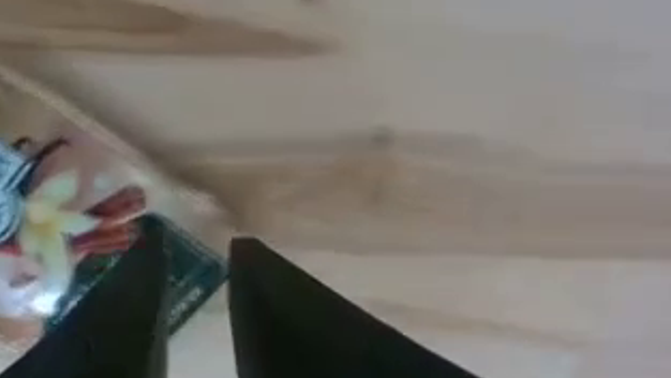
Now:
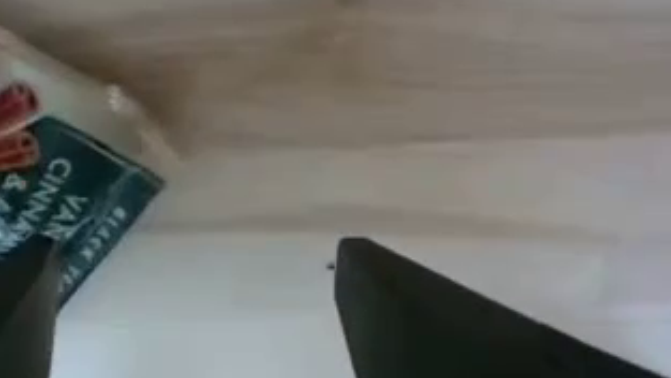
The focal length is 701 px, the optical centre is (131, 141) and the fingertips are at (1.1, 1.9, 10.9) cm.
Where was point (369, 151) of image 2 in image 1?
[390, 257]
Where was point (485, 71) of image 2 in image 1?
[483, 202]
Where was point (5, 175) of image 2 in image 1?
[112, 255]
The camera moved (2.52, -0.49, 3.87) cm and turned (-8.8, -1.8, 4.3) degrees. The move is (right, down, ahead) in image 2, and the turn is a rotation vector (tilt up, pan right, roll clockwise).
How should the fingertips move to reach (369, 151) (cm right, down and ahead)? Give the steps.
Match in image 1: (390, 257)
Lens distortion: small
Corrected for the turn = (390, 257) rotated by (8.8, 1.8, -4.3) degrees = (416, 129)
Parallax in x = 416 - 369 = 47 px
Pixels from centre = 416 - 131 = 285 px
Depth = (focal length * move right - pixels from centre * move ahead) / parallax = (701 * 2.52 - 285 * 3.87) / 47 = (1766.52 - 1102.95) / 47 = 663.57 / 47 = 14.1 cm
Right of the camera = (x - centre x) * depth / focal length = (369 - 131) * 14.1 / 701 = 4.8 cm
Down from the camera = (y - centre y) * depth / focal length = (151 - 141) * 14.1 / 701 = 0.2 cm
From the fingertips = (right, down, depth) - fingertips = (4.8, 0.2, 14.1) - (1.1, 1.9, 10.9) = (3.7, -1.7, 3.2) cm
Between the fingers? no
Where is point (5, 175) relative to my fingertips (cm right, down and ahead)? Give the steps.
Match in image 1: (112, 255)
Lens distortion: small
Corrected for the turn = (112, 255) rotated by (8.8, 1.8, -4.3) degrees = (139, 147)
Parallax in x = 139 - 5 = 134 px
Pixels from centre = 139 - 131 = 8 px
Depth = (focal length * move right - pixels from centre * move ahead) / parallax = (701 * 2.52 - 8 * 3.87) / 134 = (1766.52 - 30.96) / 134 = 1735.56 / 134 = 13.0 cm
Right of the camera = (x - centre x) * depth / focal length = (5 - 131) * 13.0 / 701 = -2.3 cm
Down from the camera = (y - centre y) * depth / focal length = (175 - 141) * 13.0 / 701 = 0.6 cm
From the fingertips = (right, down, depth) - fingertips = (-2.3, 0.6, 13.0) - (1.1, 1.9, 10.9) = (-3.4, -1.3, 2.1) cm
Between the fingers? no
